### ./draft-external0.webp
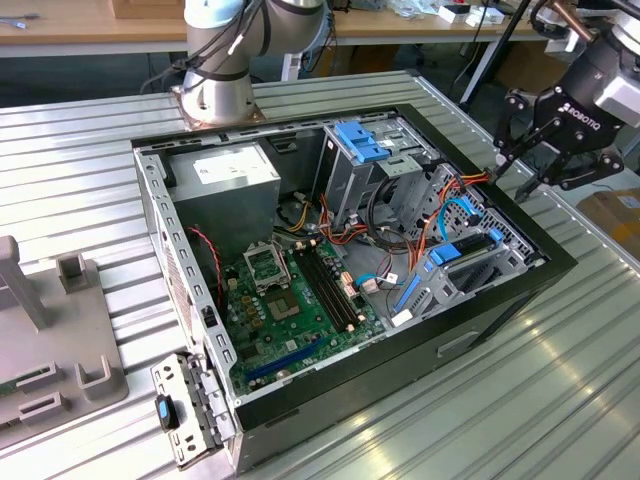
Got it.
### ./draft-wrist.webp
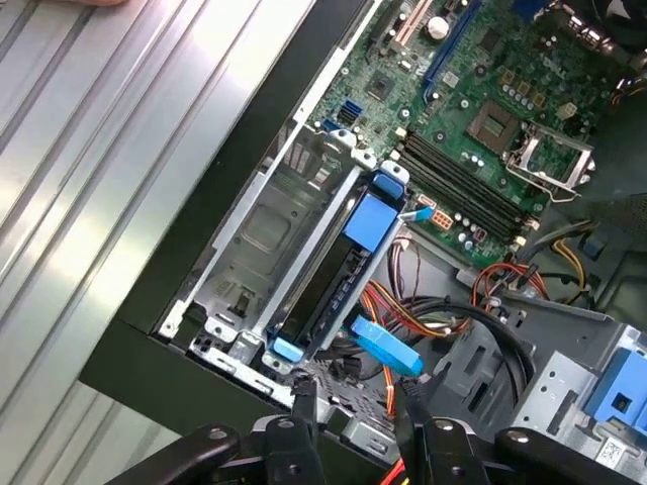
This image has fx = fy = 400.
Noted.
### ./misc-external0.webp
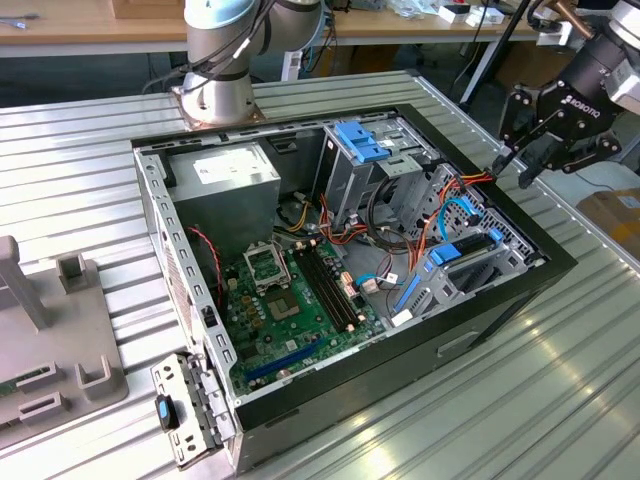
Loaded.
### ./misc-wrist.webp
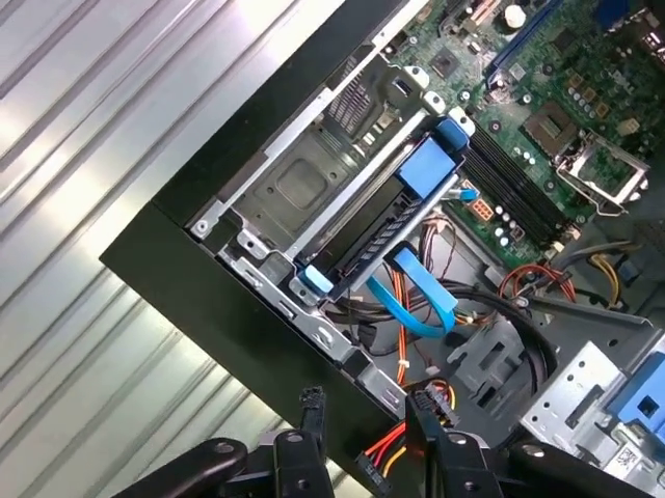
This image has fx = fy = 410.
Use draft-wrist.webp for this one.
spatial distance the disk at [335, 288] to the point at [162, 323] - 9.3 centimeters
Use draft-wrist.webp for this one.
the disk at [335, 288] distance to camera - 22.8 centimeters
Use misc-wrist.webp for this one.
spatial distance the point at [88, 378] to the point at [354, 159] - 30.6 centimeters
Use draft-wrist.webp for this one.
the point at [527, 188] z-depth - 39.4 centimeters
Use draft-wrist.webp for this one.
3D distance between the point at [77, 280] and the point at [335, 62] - 30.2 centimeters
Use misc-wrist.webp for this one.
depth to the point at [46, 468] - 35.5 centimeters
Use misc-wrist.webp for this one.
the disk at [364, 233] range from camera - 22.3 centimeters
